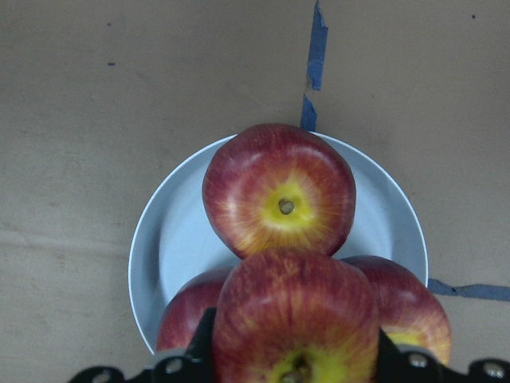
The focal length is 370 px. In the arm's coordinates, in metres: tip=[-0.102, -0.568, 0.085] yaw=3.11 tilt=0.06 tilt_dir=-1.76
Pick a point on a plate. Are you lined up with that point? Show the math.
Plate: at (176, 245)
Going straight down, the gripper lands at: (284, 326)
Offset right in the image ≈ -0.063 m
Offset up in the image ≈ 0.022 m
Image right, in the arm's axes = (cos(yaw), sin(yaw)) = (cos(3.11), sin(3.11)) = (-1.000, 0.032)
Image up, in the arm's axes = (-sin(yaw), cos(yaw)) = (-0.032, -1.000)
Move = offset right × image right + offset up × image up = -0.063 × (-1.000, 0.032) + 0.022 × (-0.032, -1.000) = (0.062, -0.024) m
New position = tip + move = (-0.102, -0.568) + (0.062, -0.024) = (-0.040, -0.592) m
Length of the move = √(0.062² + (-0.024)²) = 0.066 m
Lined up (within 0.02 m)? 0.066 ≥ 0.02, so no
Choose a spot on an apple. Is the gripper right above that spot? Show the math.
Apple: at (279, 187)
Going straight down, the gripper lands at: (284, 326)
Offset right in the image ≈ 0.000 m
Offset up in the image ≈ 0.059 m
Image right, in the arm's axes = (cos(yaw), sin(yaw)) = (cos(3.11), sin(3.11)) = (-1.000, 0.032)
Image up, in the arm's axes = (-sin(yaw), cos(yaw)) = (-0.032, -1.000)
Move = offset right × image right + offset up × image up = 0.000 × (-1.000, 0.032) + 0.059 × (-0.032, -1.000) = (-0.002, -0.059) m
New position = tip + move = (-0.102, -0.568) + (-0.002, -0.059) = (-0.104, -0.627) m
Length of the move = √((-0.002)² + (-0.059)²) = 0.059 m
Lined up (within 0.02 m)? 0.059 ≥ 0.02, so no
